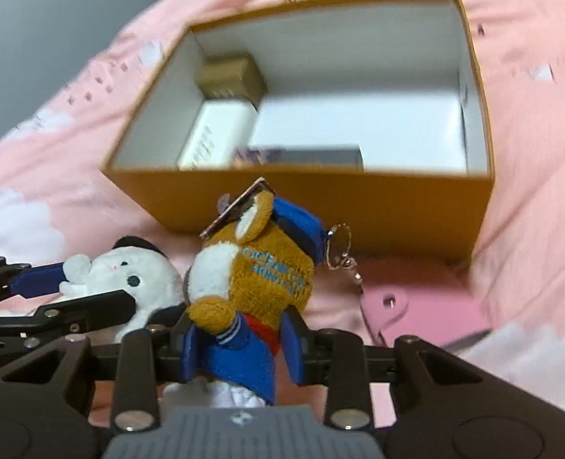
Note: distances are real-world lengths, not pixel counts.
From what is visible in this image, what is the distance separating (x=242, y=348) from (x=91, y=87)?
599 mm

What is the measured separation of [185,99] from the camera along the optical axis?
379 mm

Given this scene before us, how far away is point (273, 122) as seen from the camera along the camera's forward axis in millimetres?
399

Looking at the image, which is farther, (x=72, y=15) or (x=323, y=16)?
(x=72, y=15)

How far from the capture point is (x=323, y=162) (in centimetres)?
31.7

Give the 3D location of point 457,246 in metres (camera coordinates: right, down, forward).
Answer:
(0.128, 0.012, 0.247)

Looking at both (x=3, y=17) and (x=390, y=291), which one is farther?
(x=3, y=17)

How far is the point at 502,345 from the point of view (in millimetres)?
196

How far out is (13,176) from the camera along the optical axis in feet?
1.115

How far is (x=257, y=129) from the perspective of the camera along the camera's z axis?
15.89 inches

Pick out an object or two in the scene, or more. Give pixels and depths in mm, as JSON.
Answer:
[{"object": "orange box", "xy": [422, 200], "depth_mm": 211}, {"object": "brown stuffed toy", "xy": [250, 277], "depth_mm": 132}]

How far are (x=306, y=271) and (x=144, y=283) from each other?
89 millimetres

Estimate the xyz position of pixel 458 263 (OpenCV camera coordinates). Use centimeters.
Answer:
(14.0, 2.7, 26.6)

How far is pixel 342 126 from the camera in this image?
0.366 m

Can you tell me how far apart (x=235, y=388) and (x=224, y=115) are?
1.106ft

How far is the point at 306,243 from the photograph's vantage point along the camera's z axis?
15.2cm

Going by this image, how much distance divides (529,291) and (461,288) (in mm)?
54

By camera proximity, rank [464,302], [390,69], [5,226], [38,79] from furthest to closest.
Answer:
[38,79] > [390,69] > [5,226] > [464,302]
